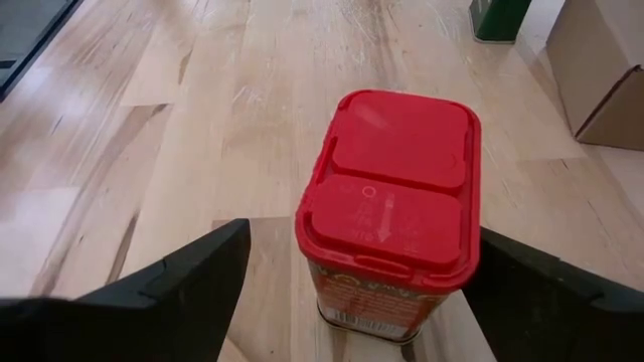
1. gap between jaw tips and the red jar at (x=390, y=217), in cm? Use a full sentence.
Right now, the red jar at (x=390, y=217) is 3.0 cm from the gripper tips.
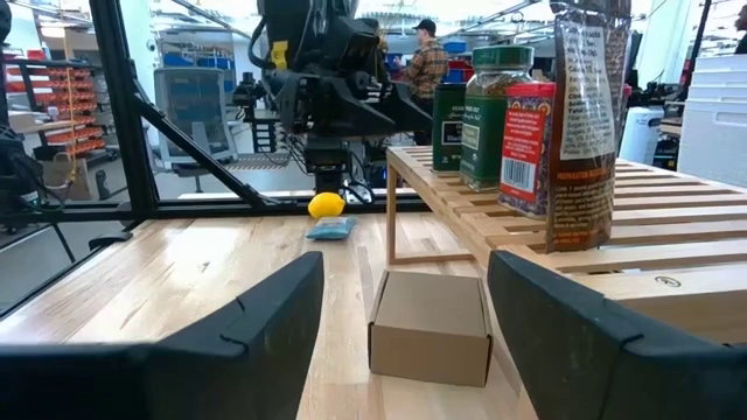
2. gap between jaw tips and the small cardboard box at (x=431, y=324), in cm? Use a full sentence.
Right now, the small cardboard box at (x=431, y=324) is 23.3 cm from the gripper tips.
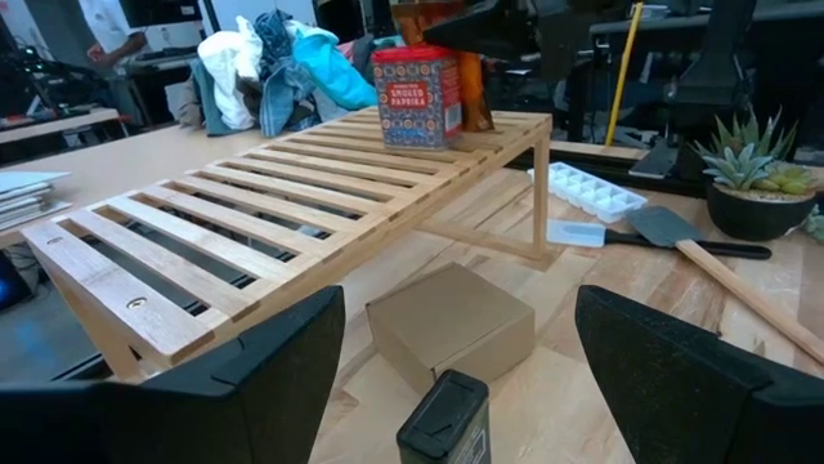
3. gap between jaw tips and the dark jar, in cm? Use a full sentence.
Right now, the dark jar is 15.1 cm from the gripper tips.
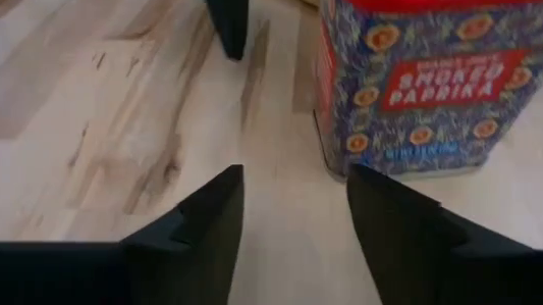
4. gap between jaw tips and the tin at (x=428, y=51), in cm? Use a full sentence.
Right now, the tin is 5.7 cm from the gripper tips.
